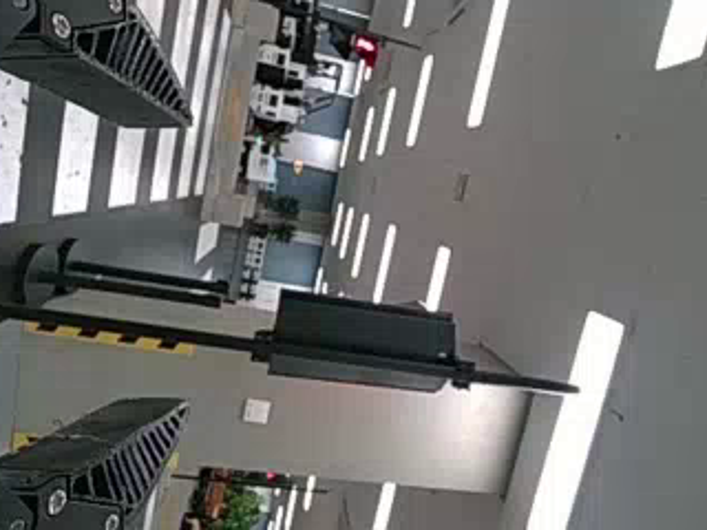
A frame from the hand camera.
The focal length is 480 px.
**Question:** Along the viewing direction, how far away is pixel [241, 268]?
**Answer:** 1031 cm.

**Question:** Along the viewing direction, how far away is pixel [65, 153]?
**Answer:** 232 cm.

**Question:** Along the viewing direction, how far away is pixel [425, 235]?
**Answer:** 500 cm.

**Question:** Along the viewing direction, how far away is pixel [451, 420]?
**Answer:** 259 cm.

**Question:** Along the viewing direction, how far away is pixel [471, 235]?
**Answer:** 385 cm.

